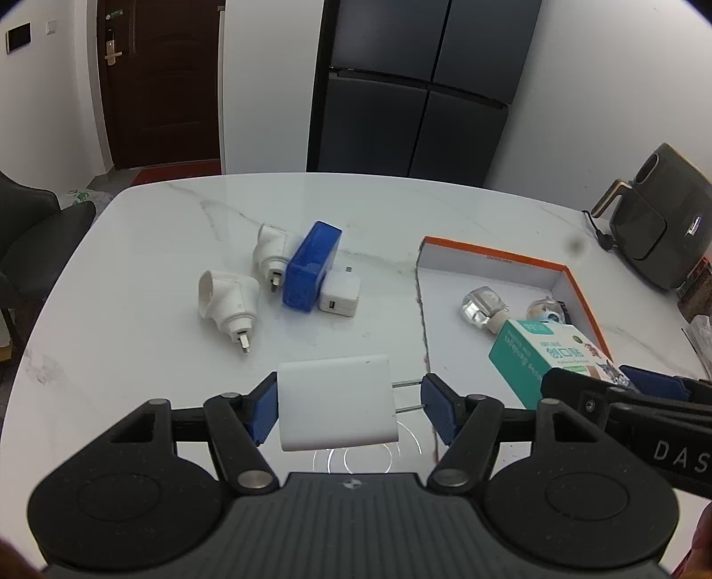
> If pixel size alone were used to judge real size, would that method underestimate or overestimate the white flat charger at (336, 408) relative to the small white USB charger at (338, 294)?
Overestimate.
> Reading the picture as a north-up map, is the white flat charger at (336, 408) further south than the small white USB charger at (338, 294)?
Yes.
> If pixel size alone were used to judge real size, would that method overestimate or underestimate the white flat charger at (336, 408) relative to the small white USB charger at (338, 294)?
Overestimate.
